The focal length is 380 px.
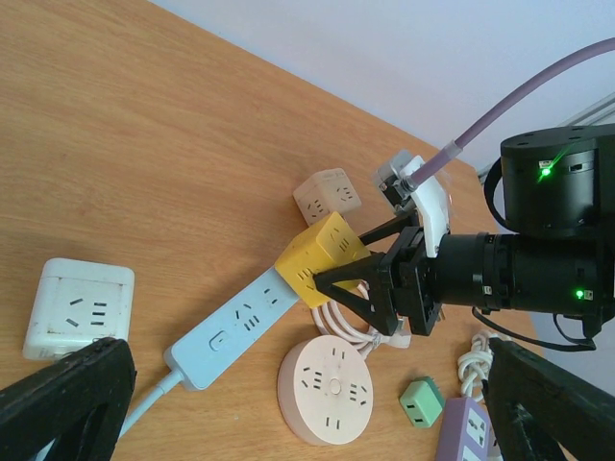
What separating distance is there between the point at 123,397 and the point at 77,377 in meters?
0.022

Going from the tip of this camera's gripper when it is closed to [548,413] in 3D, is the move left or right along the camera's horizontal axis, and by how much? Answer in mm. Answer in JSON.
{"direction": "right", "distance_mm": 45}

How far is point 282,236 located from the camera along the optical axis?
447 millimetres

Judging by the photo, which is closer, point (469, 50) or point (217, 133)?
point (217, 133)

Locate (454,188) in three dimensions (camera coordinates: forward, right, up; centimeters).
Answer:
(79.4, 31.6, 8.2)

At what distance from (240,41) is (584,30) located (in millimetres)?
547

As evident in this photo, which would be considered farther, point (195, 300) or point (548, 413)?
point (195, 300)

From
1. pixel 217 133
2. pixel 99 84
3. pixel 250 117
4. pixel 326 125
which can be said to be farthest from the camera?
pixel 326 125

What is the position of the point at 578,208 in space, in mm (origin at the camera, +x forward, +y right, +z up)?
(220, 161, 11)

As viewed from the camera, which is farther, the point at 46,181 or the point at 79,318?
the point at 46,181

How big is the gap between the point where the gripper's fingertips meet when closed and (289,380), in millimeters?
274

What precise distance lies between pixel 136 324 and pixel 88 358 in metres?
0.257

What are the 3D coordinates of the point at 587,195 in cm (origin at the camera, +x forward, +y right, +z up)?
(21.7, 16.5, 1.9)

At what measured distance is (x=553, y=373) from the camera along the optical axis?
7.2 centimetres

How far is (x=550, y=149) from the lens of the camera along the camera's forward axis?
21.4 centimetres

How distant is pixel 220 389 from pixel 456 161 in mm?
748

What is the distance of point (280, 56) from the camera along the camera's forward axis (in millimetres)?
591

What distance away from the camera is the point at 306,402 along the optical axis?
1.116 feet

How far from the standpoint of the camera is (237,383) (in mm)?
339

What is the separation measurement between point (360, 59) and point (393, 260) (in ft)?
1.464

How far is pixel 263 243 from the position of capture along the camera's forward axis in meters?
0.427

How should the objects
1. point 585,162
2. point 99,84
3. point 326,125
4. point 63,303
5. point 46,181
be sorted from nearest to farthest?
point 585,162, point 63,303, point 46,181, point 99,84, point 326,125

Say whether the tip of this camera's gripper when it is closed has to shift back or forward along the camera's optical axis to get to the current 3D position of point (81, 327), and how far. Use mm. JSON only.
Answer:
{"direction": "forward", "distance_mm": 142}

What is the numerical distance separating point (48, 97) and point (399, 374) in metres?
0.483

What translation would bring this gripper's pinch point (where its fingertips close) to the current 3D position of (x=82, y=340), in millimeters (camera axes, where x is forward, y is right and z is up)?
(140, -141, -38)

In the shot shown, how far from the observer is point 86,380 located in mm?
76

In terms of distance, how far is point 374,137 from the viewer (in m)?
0.684
